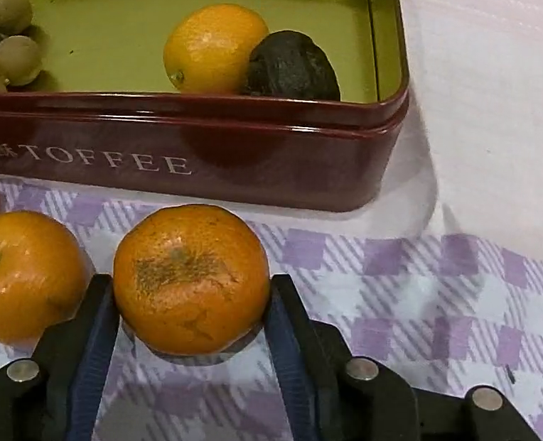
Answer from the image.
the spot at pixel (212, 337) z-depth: 105 mm
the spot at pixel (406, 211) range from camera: 143 mm
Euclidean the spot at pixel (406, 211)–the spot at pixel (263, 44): 72 mm
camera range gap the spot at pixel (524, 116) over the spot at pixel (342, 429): 89 mm
